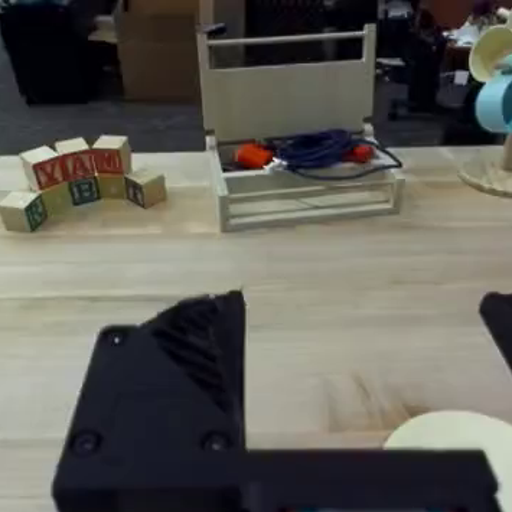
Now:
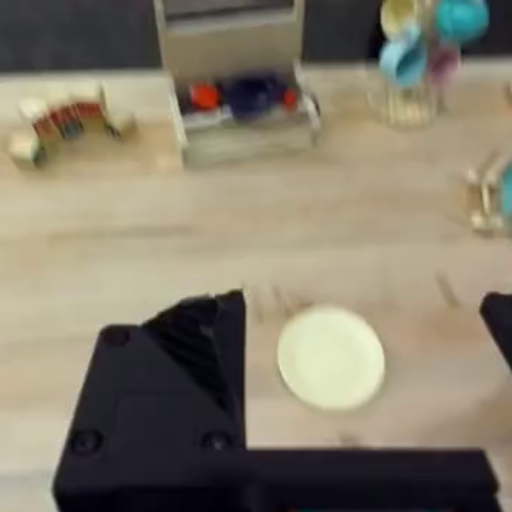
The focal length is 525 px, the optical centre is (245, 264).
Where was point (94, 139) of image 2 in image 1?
[112, 205]
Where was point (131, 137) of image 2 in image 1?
[158, 202]
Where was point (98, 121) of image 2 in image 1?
[119, 180]
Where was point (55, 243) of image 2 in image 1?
[29, 308]
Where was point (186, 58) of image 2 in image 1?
[230, 112]
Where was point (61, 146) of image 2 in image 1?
[68, 210]
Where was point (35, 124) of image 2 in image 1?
[36, 167]
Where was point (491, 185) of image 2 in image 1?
out of view
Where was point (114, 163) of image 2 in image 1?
[131, 227]
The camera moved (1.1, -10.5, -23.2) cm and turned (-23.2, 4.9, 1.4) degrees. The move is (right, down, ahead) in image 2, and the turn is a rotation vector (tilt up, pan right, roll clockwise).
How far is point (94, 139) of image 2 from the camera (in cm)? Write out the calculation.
Match in image 1: (112, 205)
Lens distortion: small
Without the rotation = (112, 205) rotated by (23.2, -4.9, -1.4) degrees = (35, -35)
Shift in y = -35 - 139 = -174 px
Pixels from centre = -35 - 264 = -299 px
Depth = (focal length · move down - pixels from centre · move ahead) / shift = (525 · (-10.5) - (-299) · (-23.2)) / (-174) = (-5512.5 - 6936.8) / (-174) = -12449.3 / (-174) = 71.5 cm
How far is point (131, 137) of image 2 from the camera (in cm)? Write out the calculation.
Match in image 1: (158, 202)
Lens distortion: small
Without the rotation = (158, 202) rotated by (23.2, -4.9, -1.4) degrees = (89, -39)
Shift in y = -39 - 137 = -176 px
Pixels from centre = -39 - 264 = -303 px
Depth = (focal length · move down - pixels from centre · move ahead) / shift = (525 · (-10.5) - (-303) · (-23.2)) / (-176) = (-5512.5 - 7029.6) / (-176) = -12542.1 / (-176) = 71.3 cm
